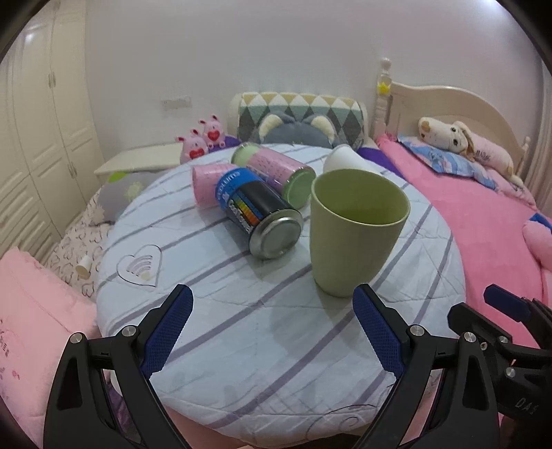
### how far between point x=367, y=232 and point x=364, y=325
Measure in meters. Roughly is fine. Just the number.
0.06

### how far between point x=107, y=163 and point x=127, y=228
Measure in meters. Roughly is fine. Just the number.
1.49

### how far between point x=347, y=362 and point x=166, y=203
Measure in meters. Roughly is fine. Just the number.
0.32

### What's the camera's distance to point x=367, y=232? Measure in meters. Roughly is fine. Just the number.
0.12

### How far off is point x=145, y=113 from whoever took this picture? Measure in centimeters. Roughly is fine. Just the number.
118

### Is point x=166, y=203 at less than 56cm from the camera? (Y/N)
Y

